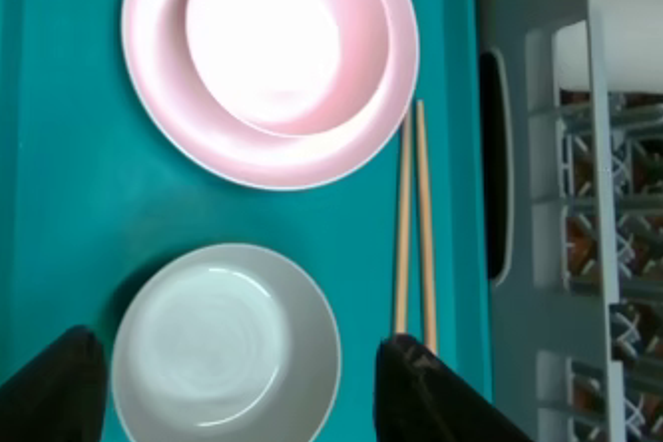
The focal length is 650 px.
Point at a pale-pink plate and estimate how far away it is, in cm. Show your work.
Position in the image: (255, 158)
Opposite edges: (122, 36), (417, 36)
Apparent size = 417 - 122 = 295 px
Physical size ~ 18.3 cm
Depth = focal length * physical size / apparent size = 650 * 18.3 / 295 = 40.3 cm
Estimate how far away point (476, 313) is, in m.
0.41
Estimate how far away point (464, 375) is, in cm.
41.1
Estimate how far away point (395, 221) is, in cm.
41.3
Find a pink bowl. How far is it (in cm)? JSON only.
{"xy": [287, 10], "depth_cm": 40.0}
